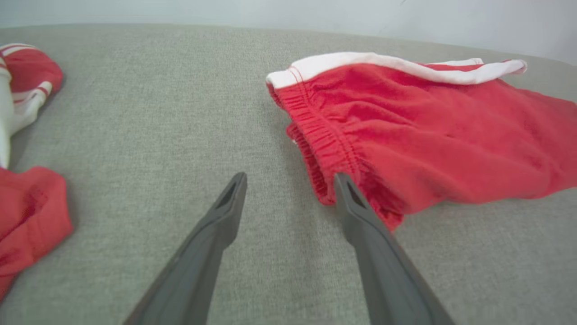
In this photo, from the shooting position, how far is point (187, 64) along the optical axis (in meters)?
0.19

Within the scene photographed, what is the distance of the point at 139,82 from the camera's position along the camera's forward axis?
0.572 ft

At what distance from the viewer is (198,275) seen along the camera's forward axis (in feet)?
0.20

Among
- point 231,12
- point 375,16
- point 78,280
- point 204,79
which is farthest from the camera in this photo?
point 375,16

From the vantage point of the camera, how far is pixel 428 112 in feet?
0.50

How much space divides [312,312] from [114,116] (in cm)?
17.7

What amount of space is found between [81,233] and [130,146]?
0.182 feet

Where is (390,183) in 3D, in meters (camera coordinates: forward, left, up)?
(0.108, -0.050, -0.013)

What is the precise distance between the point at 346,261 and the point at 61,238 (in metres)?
0.15

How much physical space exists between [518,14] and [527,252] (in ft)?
1.93

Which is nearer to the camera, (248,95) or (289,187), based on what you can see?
(289,187)

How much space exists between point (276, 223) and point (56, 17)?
49.2 cm

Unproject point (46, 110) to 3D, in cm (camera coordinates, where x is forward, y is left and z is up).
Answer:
(15.0, 17.1, 3.3)

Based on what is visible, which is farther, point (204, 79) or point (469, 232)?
point (204, 79)

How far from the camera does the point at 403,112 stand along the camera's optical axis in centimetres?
14.6

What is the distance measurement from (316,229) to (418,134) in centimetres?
7.8

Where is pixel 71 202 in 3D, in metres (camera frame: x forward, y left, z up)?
(0.120, 0.121, -0.026)

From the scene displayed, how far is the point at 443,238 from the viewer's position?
13.9 centimetres

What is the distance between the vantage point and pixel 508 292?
129 mm

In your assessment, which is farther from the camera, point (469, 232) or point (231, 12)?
point (231, 12)

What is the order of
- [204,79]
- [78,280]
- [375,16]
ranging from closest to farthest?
[78,280] < [204,79] < [375,16]

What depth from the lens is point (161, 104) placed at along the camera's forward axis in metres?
0.16

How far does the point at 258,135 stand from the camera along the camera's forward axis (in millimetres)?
159
